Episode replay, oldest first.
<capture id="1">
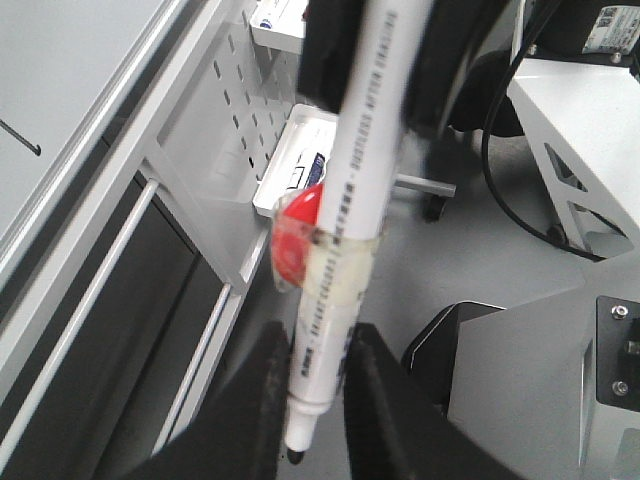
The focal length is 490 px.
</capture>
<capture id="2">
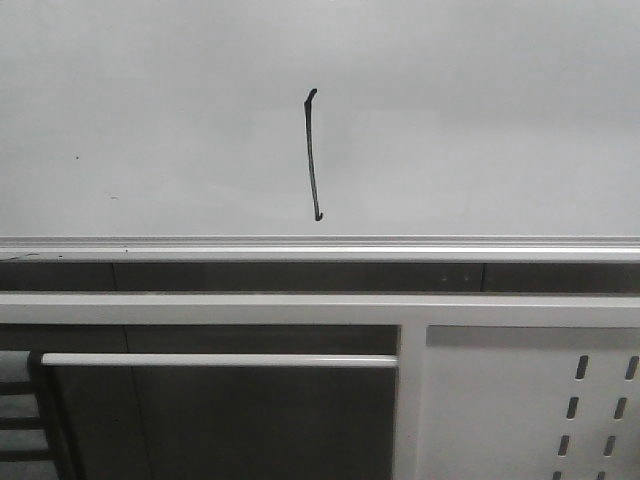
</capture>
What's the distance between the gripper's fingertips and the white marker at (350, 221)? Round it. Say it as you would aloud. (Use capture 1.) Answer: Four centimetres.
